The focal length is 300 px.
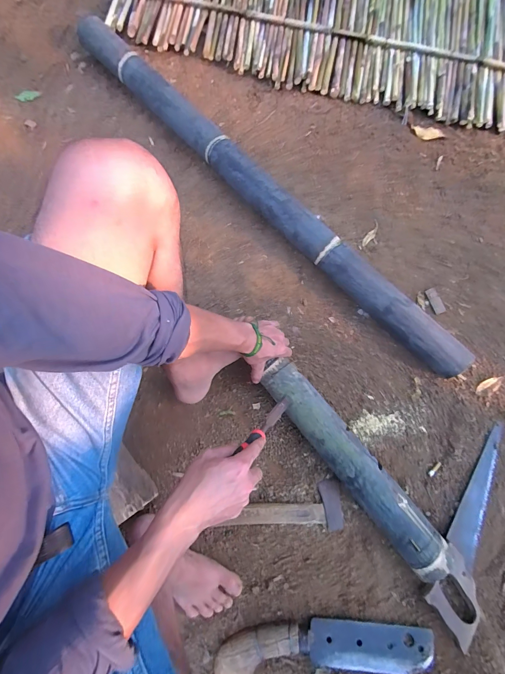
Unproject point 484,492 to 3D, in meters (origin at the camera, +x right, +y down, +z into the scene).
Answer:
(0.475, 0.318, 0.617)

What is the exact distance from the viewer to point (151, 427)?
2.124 feet

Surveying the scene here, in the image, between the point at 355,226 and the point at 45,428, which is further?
the point at 355,226

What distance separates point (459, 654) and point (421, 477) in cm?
27.6

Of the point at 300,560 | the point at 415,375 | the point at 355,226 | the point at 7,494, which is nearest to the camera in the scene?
the point at 7,494

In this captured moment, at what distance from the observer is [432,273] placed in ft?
2.52

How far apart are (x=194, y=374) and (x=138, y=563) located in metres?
0.32

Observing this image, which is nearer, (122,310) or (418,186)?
(122,310)

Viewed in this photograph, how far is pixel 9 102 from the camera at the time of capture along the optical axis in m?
0.86

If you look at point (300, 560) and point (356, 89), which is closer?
point (300, 560)

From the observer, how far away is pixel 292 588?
572mm

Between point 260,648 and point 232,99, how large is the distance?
127.7 centimetres

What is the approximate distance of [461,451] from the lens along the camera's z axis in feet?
2.15

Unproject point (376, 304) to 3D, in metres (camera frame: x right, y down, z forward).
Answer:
(0.281, -0.073, 0.685)

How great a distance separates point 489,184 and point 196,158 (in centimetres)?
80.5

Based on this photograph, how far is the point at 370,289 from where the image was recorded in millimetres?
675

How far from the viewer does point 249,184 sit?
0.73 m

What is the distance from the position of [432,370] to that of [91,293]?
28.17 inches

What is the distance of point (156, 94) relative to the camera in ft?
2.54

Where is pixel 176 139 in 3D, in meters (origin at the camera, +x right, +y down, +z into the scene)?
(-0.206, -0.539, 0.823)

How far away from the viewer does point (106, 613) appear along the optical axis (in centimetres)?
28.1

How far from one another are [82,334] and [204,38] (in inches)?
41.91

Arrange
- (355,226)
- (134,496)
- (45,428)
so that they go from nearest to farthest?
(45,428) → (134,496) → (355,226)
